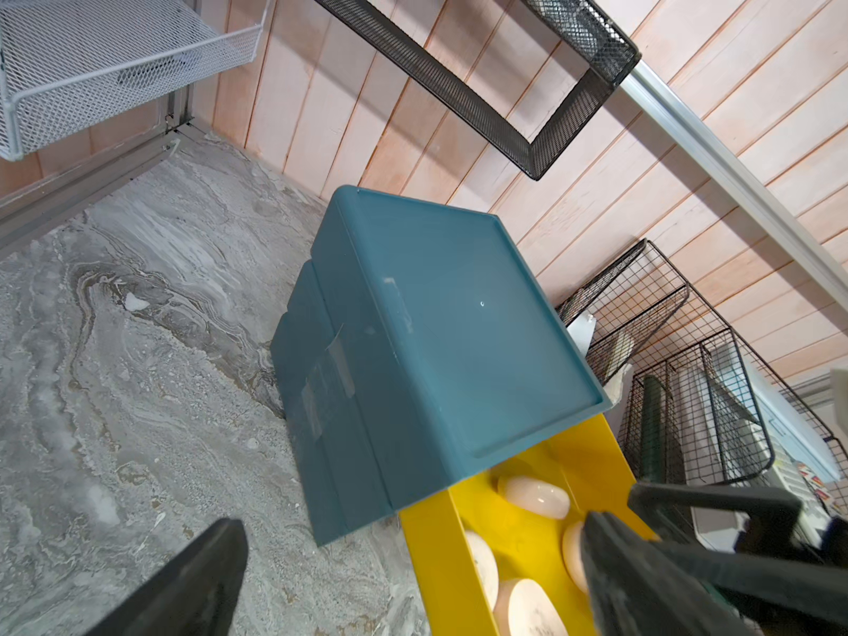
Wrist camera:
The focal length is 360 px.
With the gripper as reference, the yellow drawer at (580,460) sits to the right.
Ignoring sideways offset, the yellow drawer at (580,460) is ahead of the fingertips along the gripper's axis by 16.5 centimetres.
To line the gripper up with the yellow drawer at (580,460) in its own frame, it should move 14.5 centimetres right and 15.1 centimetres down.
